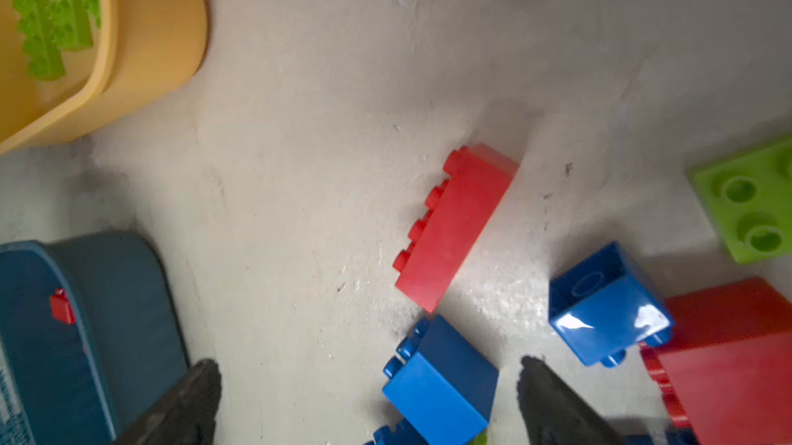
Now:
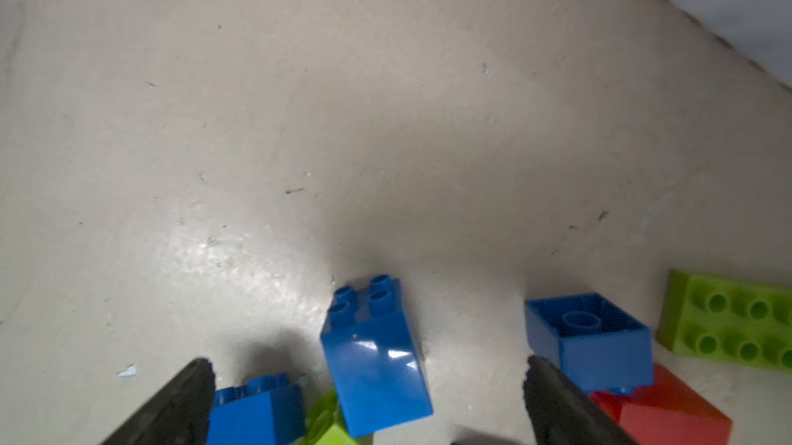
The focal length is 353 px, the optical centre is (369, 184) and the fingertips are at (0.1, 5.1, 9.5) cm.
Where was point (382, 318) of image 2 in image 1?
[410, 363]
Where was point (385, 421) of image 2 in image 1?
[459, 439]
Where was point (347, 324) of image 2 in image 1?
[395, 373]
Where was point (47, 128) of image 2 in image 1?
[225, 319]
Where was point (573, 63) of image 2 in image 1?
[453, 71]
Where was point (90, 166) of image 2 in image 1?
[249, 329]
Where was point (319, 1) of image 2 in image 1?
[287, 162]
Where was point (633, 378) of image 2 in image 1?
[647, 327]
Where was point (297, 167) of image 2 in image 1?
[334, 271]
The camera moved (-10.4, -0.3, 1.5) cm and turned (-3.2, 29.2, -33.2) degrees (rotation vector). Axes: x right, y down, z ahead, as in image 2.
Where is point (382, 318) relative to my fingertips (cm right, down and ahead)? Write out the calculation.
Match in image 1: (410, 363)
Lens distortion: small
With the camera's turn undone = (410, 363) rotated by (3.2, -29.2, 33.2) degrees = (116, 301)
Parallax in x = 116 - 382 = -266 px
Pixels from centre = 116 - 369 = -253 px
Depth = (focal length * move right - pixels from centre * move ahead) / parallax = (353 * (-10.4) - (-253) * 1.5) / (-266) = (-3671.2 - (-379.5)) / (-266) = -3291.7 / (-266) = 12.4 cm
Right of the camera ~ 0.4 cm
Down from the camera ~ 4.4 cm
From the fingertips = (right, down, depth) - fingertips = (0.4, 4.4, 12.4) - (0.1, 5.1, 9.5) = (0.3, -0.7, 2.9) cm
Between the fingers? no
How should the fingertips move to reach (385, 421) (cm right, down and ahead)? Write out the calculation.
Match in image 1: (459, 439)
Lens distortion: small
With the camera's turn undone = (459, 439) rotated by (3.2, -29.2, 33.2) degrees = (123, 391)
Parallax in x = 123 - 385 = -262 px
Pixels from centre = 123 - 369 = -246 px
Depth = (focal length * move right - pixels from centre * move ahead) / parallax = (353 * (-10.4) - (-246) * 1.5) / (-262) = (-3671.2 - (-369)) / (-262) = -3302.2 / (-262) = 12.6 cm
Right of the camera ~ 0.6 cm
Down from the camera ~ 7.9 cm
From the fingertips = (right, down, depth) - fingertips = (0.6, 7.9, 12.6) - (0.1, 5.1, 9.5) = (0.5, 2.8, 3.1) cm
Between the fingers? no
